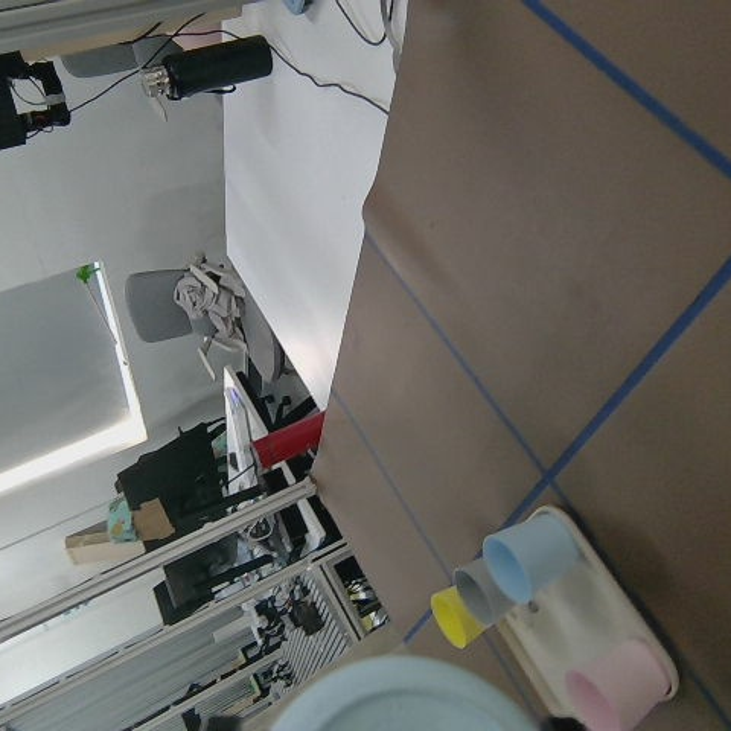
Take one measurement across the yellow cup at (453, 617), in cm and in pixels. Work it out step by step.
Actual size ≈ 7.4 cm
Edges: (436, 594), (471, 640)
Size in pixels = sqrt((471 - 436)^2 + (640 - 594)^2) = 58 px
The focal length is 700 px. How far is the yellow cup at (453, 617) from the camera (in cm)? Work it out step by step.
Distance = focal length * actual size / size in pixels = 700 * 7.4 / 58 = 89.3 cm
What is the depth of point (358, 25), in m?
0.975
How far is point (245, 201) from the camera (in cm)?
164.7
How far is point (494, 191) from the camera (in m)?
0.683
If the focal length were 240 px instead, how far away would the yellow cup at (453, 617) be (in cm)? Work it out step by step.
Distance = focal length * actual size / size in pixels = 240 * 7.4 / 58 = 30.6 cm
